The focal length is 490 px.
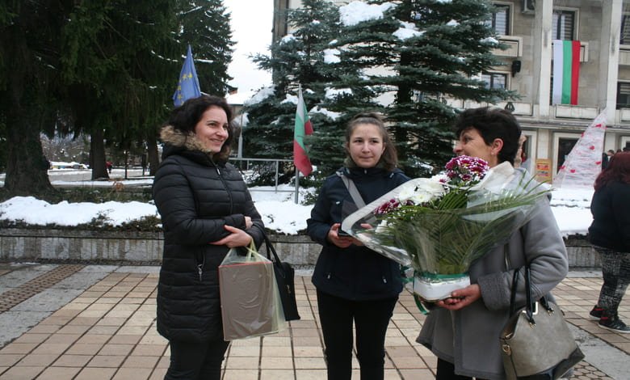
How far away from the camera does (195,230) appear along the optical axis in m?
2.46

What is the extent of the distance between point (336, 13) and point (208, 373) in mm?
14385

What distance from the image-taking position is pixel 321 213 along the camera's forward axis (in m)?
3.03

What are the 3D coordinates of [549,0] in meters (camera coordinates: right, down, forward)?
(12.85, -10.37, 26.97)

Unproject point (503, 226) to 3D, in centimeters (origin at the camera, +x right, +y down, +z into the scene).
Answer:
(75, 15, 195)

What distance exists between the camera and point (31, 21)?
33.1ft

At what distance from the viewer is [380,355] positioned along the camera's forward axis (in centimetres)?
287

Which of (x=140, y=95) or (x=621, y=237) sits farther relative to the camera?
(x=140, y=95)

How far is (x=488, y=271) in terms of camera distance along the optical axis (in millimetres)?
2146

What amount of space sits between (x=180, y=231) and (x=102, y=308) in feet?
11.1

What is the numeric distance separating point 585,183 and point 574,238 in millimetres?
6992

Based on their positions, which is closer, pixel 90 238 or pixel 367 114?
pixel 367 114

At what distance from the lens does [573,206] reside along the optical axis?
468 inches

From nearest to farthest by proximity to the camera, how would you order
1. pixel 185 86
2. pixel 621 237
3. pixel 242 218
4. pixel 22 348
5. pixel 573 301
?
pixel 242 218 < pixel 22 348 < pixel 621 237 < pixel 573 301 < pixel 185 86

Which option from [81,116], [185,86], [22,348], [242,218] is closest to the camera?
[242,218]

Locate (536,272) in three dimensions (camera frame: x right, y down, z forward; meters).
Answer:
(0.90, 0.34, 2.01)

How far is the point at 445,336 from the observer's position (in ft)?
7.68

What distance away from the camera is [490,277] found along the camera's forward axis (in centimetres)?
206

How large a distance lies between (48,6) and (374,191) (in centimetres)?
1011

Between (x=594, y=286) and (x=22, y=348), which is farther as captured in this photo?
(x=594, y=286)

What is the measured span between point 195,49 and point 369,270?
59.6ft

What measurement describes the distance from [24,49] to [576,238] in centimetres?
1069

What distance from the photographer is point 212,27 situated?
2978 centimetres
